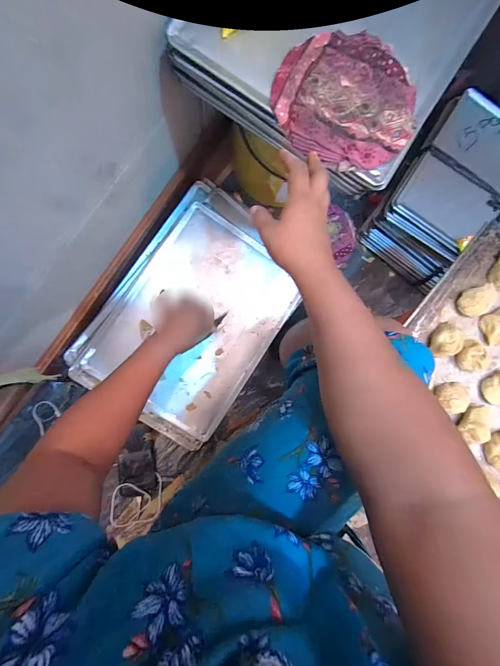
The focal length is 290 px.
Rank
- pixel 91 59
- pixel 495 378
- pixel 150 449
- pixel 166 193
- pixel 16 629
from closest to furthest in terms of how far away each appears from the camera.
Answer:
pixel 16 629 < pixel 91 59 < pixel 495 378 < pixel 166 193 < pixel 150 449

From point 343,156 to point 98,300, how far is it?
0.550 meters

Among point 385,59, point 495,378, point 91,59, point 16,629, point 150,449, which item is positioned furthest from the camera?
point 150,449

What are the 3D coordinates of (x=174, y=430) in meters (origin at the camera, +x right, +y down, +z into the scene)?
(-0.171, 0.222, 0.665)

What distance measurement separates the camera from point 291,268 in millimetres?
299

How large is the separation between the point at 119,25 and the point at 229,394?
61.1 centimetres

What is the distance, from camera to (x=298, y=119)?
1.158ft

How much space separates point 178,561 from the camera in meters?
0.201

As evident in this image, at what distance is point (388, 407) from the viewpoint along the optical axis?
0.234 metres

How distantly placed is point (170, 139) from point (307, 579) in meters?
0.668

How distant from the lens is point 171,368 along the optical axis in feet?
2.177

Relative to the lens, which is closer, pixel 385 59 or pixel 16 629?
pixel 16 629

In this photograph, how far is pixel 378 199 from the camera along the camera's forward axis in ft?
2.673

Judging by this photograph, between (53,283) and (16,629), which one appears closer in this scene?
(16,629)

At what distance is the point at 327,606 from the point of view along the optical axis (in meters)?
0.224

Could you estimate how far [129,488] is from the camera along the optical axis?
27.78 inches

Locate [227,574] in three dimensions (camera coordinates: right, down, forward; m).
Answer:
(-0.016, 0.175, 0.213)

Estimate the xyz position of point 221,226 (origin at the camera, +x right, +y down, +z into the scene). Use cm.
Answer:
(-6.5, -24.7, 68.1)

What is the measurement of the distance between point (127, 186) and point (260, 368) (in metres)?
0.457

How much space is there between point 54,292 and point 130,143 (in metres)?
0.275

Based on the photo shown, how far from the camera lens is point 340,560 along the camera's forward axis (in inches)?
11.72

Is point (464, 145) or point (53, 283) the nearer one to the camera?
point (53, 283)

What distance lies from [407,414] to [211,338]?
494mm
